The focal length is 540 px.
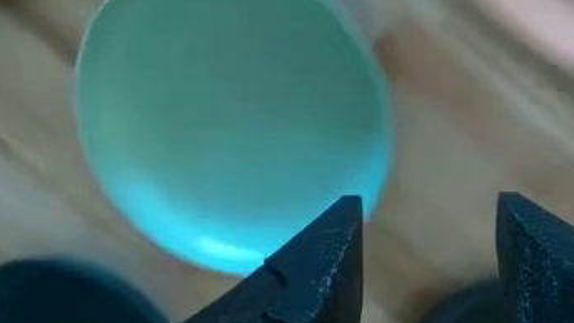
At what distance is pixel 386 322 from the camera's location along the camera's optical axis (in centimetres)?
38.1

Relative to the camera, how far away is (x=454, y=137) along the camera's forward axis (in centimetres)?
31.5

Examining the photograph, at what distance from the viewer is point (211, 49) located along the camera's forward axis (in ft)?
1.109

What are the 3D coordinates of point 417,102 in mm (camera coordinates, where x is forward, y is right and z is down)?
(315, 78, -35)

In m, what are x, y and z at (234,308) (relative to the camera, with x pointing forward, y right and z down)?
(0.065, -0.006, 0.017)

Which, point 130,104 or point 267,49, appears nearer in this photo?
point 267,49

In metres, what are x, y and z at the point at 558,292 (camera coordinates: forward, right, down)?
(0.073, 0.038, 0.019)

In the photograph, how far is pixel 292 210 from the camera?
0.362 m

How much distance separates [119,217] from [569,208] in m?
0.313

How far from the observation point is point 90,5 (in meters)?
0.366

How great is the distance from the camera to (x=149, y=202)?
381 mm

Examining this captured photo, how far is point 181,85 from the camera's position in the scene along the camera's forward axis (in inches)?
13.99

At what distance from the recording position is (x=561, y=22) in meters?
0.268

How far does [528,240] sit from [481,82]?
236mm

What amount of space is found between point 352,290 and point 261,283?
0.067 feet

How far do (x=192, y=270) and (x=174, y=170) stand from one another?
0.276ft

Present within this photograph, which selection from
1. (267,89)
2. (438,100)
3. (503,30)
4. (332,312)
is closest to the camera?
(332,312)

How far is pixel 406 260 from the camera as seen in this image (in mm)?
358

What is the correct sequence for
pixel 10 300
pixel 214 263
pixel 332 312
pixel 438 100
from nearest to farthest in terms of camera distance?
pixel 332 312
pixel 438 100
pixel 214 263
pixel 10 300

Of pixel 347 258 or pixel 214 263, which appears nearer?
pixel 347 258

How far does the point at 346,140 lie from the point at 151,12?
5.44 inches

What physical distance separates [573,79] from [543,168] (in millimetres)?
57
